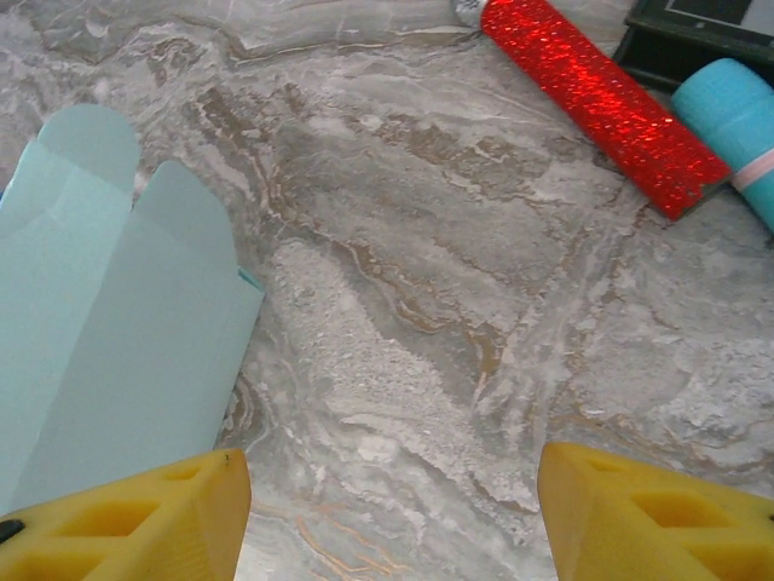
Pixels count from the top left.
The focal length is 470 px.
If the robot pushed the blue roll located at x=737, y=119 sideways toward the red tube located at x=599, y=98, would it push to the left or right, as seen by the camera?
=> left
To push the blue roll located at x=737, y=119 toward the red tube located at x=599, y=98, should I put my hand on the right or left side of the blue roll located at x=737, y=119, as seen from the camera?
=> right
